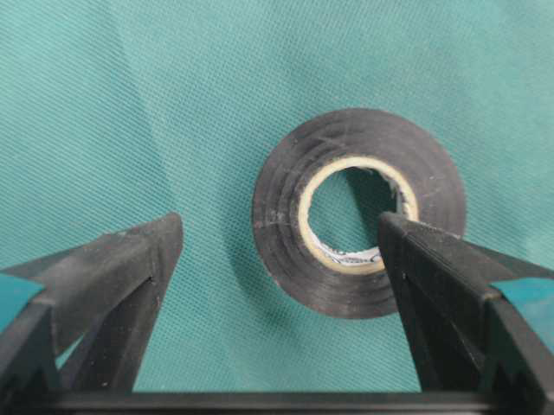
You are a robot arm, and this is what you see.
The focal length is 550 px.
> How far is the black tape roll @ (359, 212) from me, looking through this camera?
Looks like 18.9 centimetres.
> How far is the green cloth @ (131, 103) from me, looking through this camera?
Looks like 18.9 centimetres.
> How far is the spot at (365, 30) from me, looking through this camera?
Looks like 18.3 centimetres.
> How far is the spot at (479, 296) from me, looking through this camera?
Looks like 9.7 centimetres.
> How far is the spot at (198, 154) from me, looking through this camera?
Looks like 19.0 centimetres.
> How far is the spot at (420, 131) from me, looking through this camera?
Looks like 16.8 centimetres.
